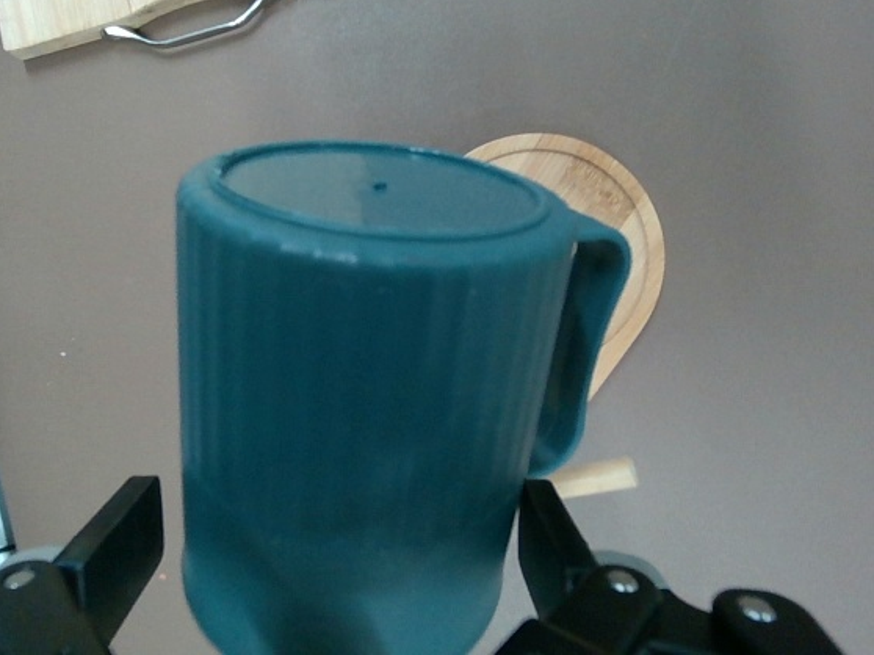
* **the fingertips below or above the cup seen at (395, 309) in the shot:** Below
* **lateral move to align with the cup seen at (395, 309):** Right by 13 mm
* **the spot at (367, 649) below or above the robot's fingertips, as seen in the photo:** Below
